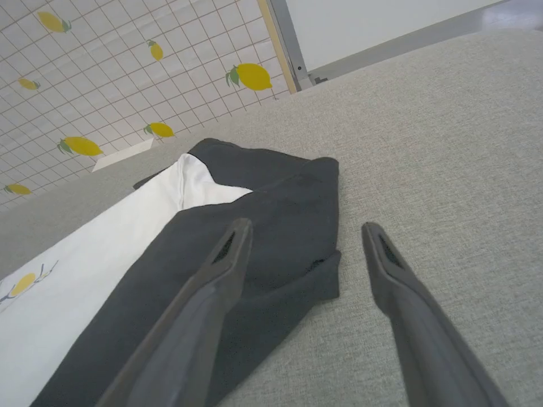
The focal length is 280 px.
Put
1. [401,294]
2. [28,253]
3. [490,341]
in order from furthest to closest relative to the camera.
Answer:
[28,253] → [490,341] → [401,294]

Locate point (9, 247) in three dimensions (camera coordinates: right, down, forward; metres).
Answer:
(-0.311, 0.053, 0.349)

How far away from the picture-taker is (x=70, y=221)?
0.332m

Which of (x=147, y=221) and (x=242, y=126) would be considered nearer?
(x=147, y=221)

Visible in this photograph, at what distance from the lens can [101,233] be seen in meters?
0.277

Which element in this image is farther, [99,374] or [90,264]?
[90,264]

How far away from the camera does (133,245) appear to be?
252 mm

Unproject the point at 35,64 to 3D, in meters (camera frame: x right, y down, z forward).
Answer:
(-0.604, -0.357, 0.742)

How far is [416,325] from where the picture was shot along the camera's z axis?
2.61 inches

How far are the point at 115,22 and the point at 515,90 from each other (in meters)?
0.821

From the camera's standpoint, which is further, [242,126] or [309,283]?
[242,126]

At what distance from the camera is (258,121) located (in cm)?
33.5

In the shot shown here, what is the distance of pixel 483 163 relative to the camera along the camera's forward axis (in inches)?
7.56

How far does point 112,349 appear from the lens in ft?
0.555

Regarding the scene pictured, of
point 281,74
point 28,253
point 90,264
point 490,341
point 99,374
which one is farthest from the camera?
point 281,74

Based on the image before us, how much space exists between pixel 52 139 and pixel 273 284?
3.398 feet

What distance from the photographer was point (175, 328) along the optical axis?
0.221ft

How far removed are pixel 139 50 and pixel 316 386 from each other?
0.848 meters

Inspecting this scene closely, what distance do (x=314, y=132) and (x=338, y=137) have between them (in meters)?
0.029

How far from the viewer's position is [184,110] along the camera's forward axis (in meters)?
0.865

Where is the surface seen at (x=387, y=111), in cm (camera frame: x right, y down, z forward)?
(11.4, -9.1, 26.3)

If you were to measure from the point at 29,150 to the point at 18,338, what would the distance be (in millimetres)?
935

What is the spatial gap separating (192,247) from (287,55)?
788mm
